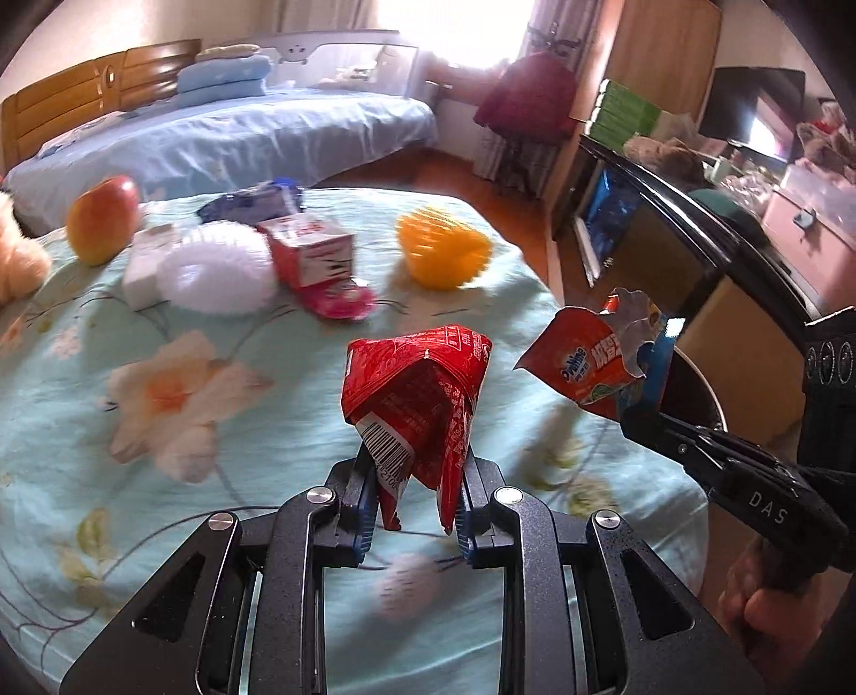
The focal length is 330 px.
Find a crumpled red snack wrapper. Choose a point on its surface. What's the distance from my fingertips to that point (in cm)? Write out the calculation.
Where the fingertips would meet: at (411, 437), depth: about 13.1 cm
Crumpled red snack wrapper: at (415, 391), depth: about 9.4 cm
Forward = object depth - fingertip depth = 9.4 - 13.1 = -3.7 cm
Right of the fingertips: about 0.1 cm
Down from the fingertips: about -2.3 cm
Straight-line distance = sqrt(forward^2 + right^2 + down^2) = sqrt((-3.7)^2 + 0.1^2 + (-2.3)^2) = 4.4 cm
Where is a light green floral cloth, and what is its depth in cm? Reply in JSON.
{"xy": [161, 428], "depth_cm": 13.9}
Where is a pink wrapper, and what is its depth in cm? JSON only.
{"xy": [340, 300], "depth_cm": 21.4}
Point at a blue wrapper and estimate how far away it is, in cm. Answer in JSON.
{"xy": [252, 201], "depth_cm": 24.0}
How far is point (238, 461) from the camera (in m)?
0.141
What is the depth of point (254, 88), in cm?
117.5
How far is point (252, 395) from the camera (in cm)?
16.7
